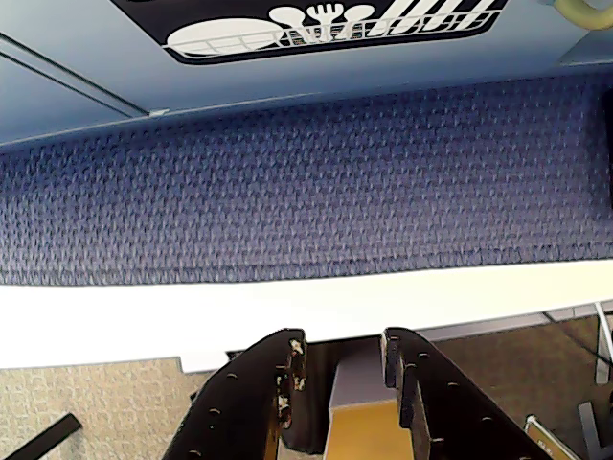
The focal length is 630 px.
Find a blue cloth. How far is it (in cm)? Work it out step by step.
Location: (306, 183)
Edge pixels: (301, 105), (313, 277)
Span in pixels = sqrt((313 - 301)^2 + (277 - 105)^2) = 172 px
Actual span ≈ 8.7 cm
Depth = focal length * actual span / span in pixels = 630 * 8.7 / 172 = 31.9 cm
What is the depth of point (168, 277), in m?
0.323
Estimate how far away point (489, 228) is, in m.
0.311
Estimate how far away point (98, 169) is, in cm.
31.8
